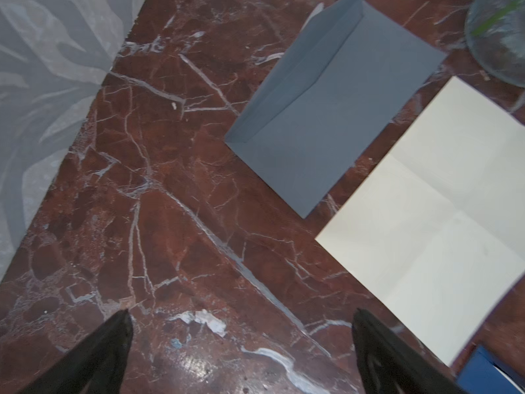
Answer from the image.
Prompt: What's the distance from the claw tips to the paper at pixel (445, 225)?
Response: 21.3cm

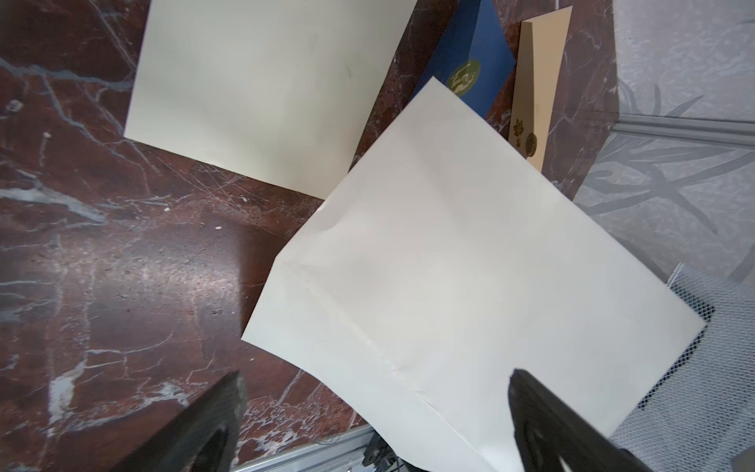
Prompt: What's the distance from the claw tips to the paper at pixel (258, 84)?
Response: 17.4cm

